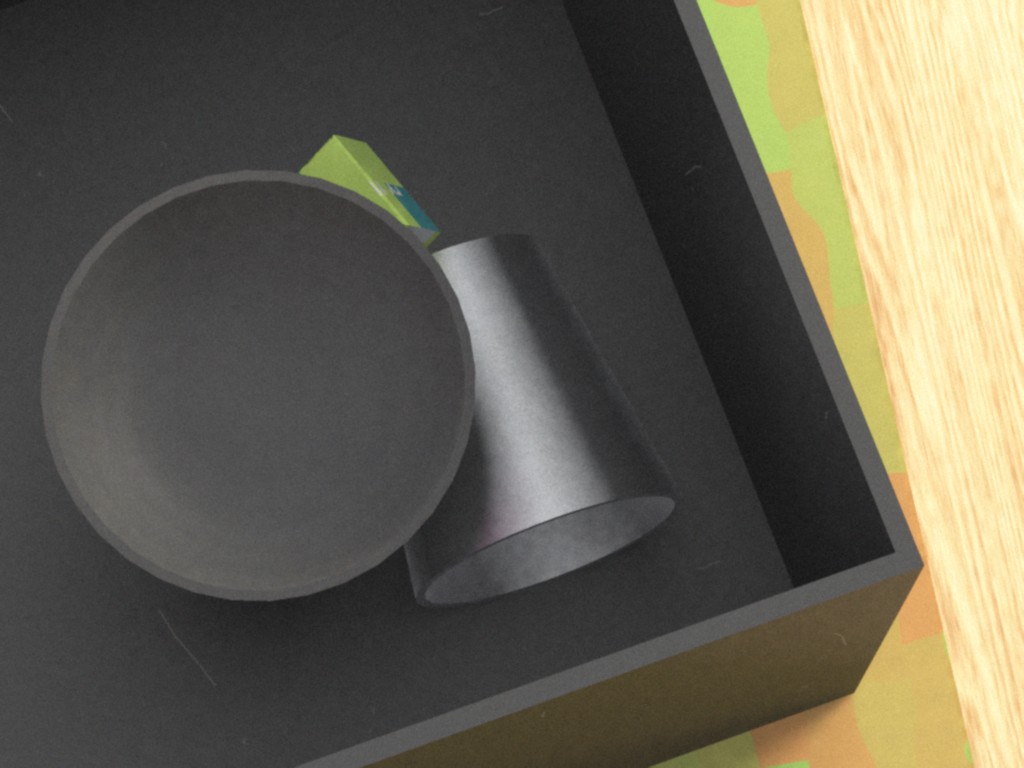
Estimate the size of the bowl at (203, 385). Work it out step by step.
True span: about 12.3 cm
Edges: (41, 385), (474, 385)
Span in the image = 474 - 41 = 433 px
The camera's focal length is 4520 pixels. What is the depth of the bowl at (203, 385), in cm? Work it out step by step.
Depth = focal length * true span / span in the image = 4520 * 12.3 / 433 = 128.4 cm
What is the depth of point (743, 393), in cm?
134.8
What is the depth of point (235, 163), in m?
1.406
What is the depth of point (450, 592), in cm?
135.5
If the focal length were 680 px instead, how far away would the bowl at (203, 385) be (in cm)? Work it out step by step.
Depth = focal length * true span / span in the image = 680 * 12.3 / 433 = 19.3 cm
